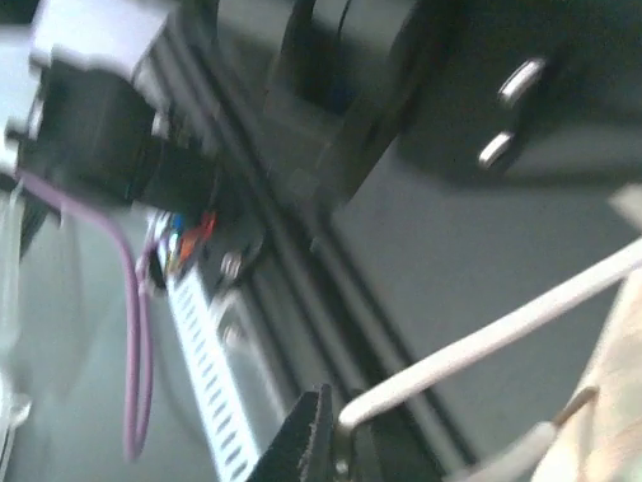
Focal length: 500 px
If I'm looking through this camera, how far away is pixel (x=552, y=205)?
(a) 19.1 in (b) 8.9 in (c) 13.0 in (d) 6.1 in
b
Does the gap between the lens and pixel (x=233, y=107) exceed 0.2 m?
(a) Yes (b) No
a
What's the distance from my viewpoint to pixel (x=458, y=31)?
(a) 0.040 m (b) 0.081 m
b
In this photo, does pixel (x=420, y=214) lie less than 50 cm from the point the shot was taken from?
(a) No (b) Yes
b
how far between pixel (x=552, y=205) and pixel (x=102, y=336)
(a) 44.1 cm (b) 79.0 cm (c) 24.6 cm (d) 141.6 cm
a
